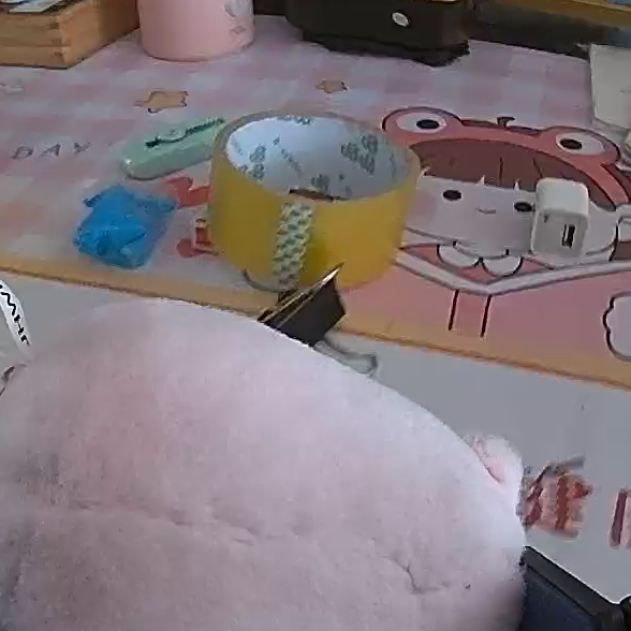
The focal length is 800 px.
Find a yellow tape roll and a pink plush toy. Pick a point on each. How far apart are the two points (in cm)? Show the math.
Yellow tape roll: at (342, 222), depth ≈ 30.9 cm
Pink plush toy: at (230, 546), depth ≈ 9.6 cm
Difference in the image plane ≈ 8.5 cm
Depth difference = 30.9 − 9.6 = 21.3 cm
Total distance = √(difference in the image plane² + depth difference²) = √(8.5² + 21.3²) = 22.9 cm
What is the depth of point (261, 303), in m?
0.334
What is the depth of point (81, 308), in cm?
33.9
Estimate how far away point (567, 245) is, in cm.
34.3
